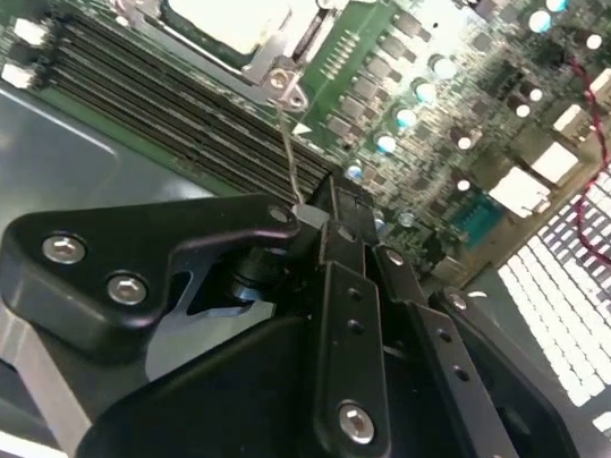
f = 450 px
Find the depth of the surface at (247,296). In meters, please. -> about 0.113 meters
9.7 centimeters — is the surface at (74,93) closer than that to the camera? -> no
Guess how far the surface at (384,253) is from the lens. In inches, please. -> about 5.1 inches
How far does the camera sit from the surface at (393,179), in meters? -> about 0.229 meters
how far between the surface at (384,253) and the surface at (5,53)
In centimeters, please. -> about 19.3 centimeters
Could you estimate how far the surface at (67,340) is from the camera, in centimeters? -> about 7.0 centimeters
